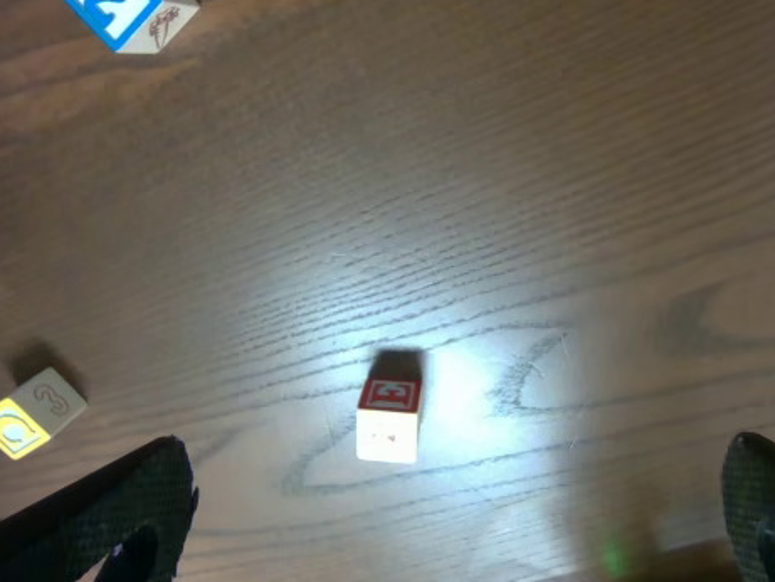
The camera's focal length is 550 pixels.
What is the projected distance from the fingertips to the cube located at x=389, y=407 along the approach direction in cm? -> It's 14 cm.
What is the projected distance from the fingertips to the block located at x=29, y=416 along the approach direction in cm? -> It's 15 cm.
From the jaws, how far left or right is the block located at x=29, y=416 in cm? -> Approximately 22 cm to the left.
What's the left-right separation from the fingertips to the cube located at x=389, y=407 in cm? -> Roughly 3 cm to the left for the cube located at x=389, y=407.
